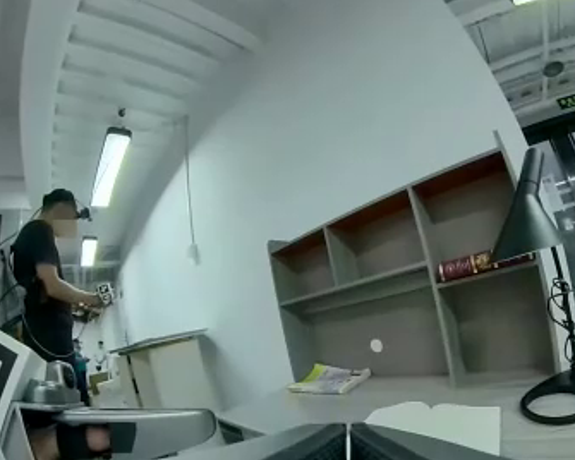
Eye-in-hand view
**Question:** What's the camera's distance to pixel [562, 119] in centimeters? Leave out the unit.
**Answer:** 213.8

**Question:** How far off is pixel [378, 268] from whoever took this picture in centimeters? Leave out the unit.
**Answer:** 83.7

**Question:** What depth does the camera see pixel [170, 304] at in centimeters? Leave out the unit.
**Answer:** 236.7

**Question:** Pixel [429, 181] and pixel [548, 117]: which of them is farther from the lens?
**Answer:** pixel [548, 117]

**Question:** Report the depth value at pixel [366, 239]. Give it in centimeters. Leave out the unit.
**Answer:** 88.8

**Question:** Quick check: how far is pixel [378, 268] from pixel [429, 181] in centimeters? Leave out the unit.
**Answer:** 34.9

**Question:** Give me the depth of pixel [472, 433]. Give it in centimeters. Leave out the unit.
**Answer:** 26.3

